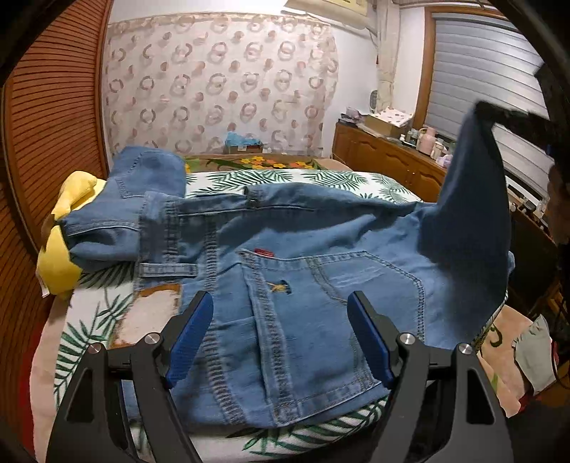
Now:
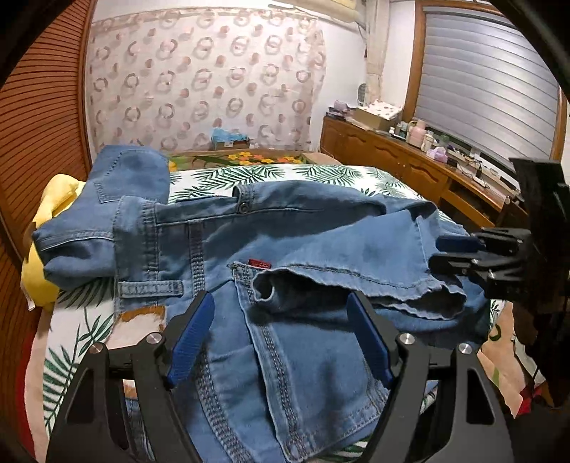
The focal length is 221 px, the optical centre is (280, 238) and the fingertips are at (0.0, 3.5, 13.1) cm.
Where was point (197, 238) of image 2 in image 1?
[212, 228]
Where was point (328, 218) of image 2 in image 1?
[328, 216]
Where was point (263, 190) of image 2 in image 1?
[269, 189]
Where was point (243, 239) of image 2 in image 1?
[251, 231]
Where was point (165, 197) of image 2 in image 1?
[182, 195]
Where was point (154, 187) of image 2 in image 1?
[171, 187]
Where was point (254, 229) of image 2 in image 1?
[261, 223]
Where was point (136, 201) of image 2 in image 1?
[159, 195]
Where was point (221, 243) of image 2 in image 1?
[232, 233]
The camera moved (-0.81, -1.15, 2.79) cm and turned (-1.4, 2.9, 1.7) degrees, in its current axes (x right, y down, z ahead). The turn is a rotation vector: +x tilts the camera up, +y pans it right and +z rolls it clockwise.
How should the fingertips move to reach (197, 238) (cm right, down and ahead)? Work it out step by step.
In image 1: (212, 228)
Lens distortion: small
Corrected for the turn = (212, 228) rotated by (1.4, -2.9, -1.7) degrees = (199, 225)
Disparity in y = 225 - 238 = -13 px
Pixels from centre = 225 - 238 = -13 px
Depth = (focal length * move down - pixels from centre * move ahead) / disparity = (221 * (-1.15) - (-13) * 2.79) / (-13) = (-254.15 - (-36.27)) / (-13) = -217.88 / (-13) = 16.8 cm
Right of the camera ~ -6.6 cm
Down from the camera ~ 0.0 cm
Offset = (right, down, depth) - fingertips = (-6.6, 0.0, 16.8) - (0.0, 3.5, 13.1) = (-6.6, -3.5, 3.7) cm
Would closing now pinch that exact spot? no
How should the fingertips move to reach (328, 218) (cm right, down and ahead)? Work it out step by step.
In image 1: (328, 216)
Lens distortion: small
Corrected for the turn = (328, 216) rotated by (1.4, -2.9, -1.7) degrees = (316, 210)
Disparity in x = 316 - 328 = -12 px
Pixels from centre = 316 - 280 = 36 px
Depth = (focal length * move right - pixels from centre * move ahead) / disparity = (221 * (-0.81) - 36 * 2.79) / (-12) = (-179.01 - 100.44) / (-12) = -279.45 / (-12) = 23.3 cm
Right of the camera ~ 5.2 cm
Down from the camera ~ -2.2 cm
Offset = (right, down, depth) - fingertips = (5.2, -2.2, 23.3) - (0.0, 3.5, 13.1) = (5.2, -5.7, 10.2) cm
Would closing now pinch that exact spot? no
